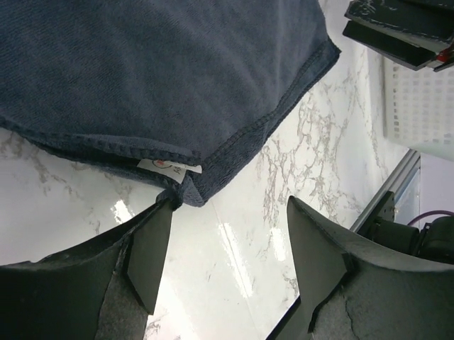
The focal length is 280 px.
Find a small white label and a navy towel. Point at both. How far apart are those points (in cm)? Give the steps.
Small white label: pixel (159, 166), depth ~ 16.0 cm
Navy towel: pixel (114, 84), depth ~ 14.9 cm
Gap across the image ~ 4.9 cm
Depth gap = 16.0 - 14.9 = 1.1 cm
Distance = sqrt(gap across the image**2 + depth gap**2) = sqrt(4.9**2 + 1.1**2) = 5.0 cm
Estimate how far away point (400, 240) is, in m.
0.412
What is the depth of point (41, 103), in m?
0.128
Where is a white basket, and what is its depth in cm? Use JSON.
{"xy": [420, 95], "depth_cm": 38.9}
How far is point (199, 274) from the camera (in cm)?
21.9
